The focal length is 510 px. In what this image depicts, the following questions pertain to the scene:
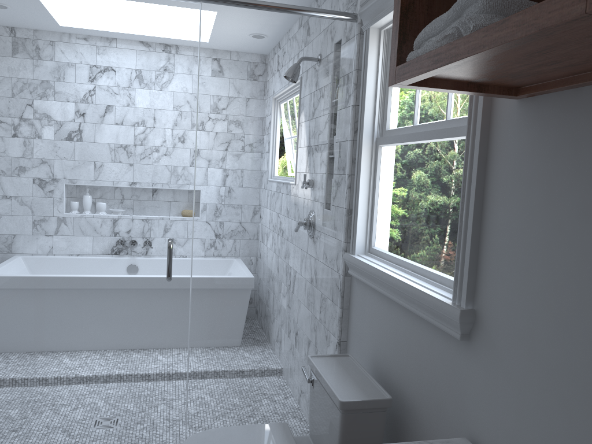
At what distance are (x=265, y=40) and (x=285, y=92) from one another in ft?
3.06

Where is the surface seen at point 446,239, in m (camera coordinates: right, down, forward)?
(3.64, 0.41, 12.43)

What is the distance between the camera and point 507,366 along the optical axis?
1.32 m

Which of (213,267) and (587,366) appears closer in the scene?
(587,366)

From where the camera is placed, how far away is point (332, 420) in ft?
6.06

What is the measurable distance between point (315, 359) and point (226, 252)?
4383 millimetres

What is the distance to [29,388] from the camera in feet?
14.5

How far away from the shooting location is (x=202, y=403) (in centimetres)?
455

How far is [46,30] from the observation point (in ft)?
21.7

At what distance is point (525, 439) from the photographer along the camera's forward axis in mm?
1247

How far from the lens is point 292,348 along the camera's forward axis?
17.2ft

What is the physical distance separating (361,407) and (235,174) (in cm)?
528

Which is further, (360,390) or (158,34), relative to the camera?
(158,34)

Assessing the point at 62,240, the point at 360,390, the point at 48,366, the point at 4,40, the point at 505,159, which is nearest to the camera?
the point at 505,159

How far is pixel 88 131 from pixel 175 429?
3.87 meters

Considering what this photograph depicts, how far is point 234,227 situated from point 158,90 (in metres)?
2.10

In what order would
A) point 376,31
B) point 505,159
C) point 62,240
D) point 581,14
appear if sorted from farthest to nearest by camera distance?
point 62,240, point 376,31, point 505,159, point 581,14

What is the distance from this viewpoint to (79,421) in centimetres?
405

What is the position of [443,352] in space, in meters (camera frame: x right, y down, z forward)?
(0.47, 0.42, 1.63)

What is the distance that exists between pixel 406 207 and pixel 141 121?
7921 millimetres

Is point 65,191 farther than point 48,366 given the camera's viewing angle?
Yes

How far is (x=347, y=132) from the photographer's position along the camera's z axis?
5702 mm

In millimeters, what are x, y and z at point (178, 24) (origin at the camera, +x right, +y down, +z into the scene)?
(-1609, -2700, 7012)
